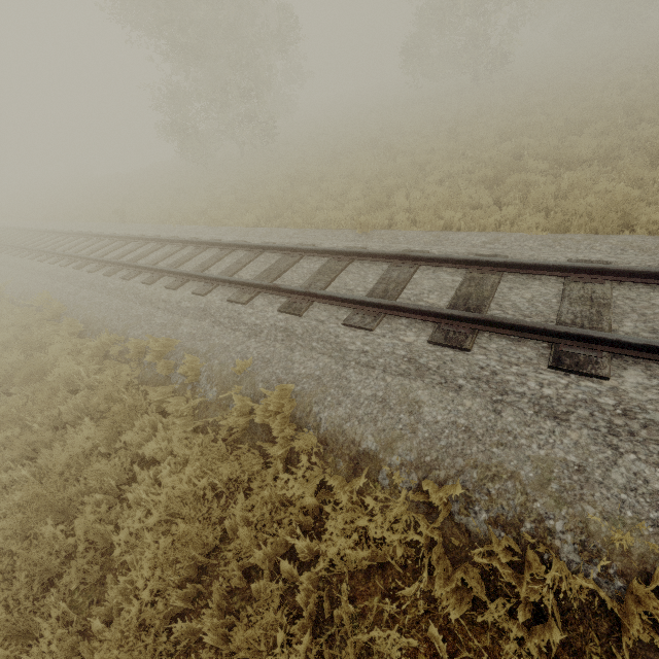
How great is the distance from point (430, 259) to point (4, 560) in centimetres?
708

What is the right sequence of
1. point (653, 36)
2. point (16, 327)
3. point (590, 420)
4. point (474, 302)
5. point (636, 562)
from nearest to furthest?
point (636, 562)
point (590, 420)
point (474, 302)
point (16, 327)
point (653, 36)

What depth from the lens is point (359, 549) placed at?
2.99 meters

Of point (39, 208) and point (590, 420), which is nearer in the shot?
point (590, 420)

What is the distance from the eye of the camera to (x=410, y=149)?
15.0 m

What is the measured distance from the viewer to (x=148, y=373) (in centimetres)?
609

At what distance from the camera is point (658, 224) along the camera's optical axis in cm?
568

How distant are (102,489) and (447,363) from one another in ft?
15.9

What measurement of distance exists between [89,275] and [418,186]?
10.6m

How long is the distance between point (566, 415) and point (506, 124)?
49.6 feet

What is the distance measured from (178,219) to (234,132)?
1098 centimetres

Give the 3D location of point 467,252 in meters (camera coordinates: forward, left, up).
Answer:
(6.13, -2.58, 1.43)

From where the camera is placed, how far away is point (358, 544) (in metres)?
3.42

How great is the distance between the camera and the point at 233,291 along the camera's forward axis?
6.98 meters

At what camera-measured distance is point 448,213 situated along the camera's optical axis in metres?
8.15

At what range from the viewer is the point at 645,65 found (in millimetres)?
16609

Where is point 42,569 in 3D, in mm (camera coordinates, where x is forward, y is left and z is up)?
(3723, 3240, -2716)

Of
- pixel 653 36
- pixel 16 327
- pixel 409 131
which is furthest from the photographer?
pixel 653 36

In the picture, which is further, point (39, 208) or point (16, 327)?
point (39, 208)

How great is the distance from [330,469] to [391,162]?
13.6 meters

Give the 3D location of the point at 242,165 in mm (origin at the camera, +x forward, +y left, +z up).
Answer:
(20641, 5450, 10288)

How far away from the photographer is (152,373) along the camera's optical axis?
604cm

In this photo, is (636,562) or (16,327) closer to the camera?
(636,562)
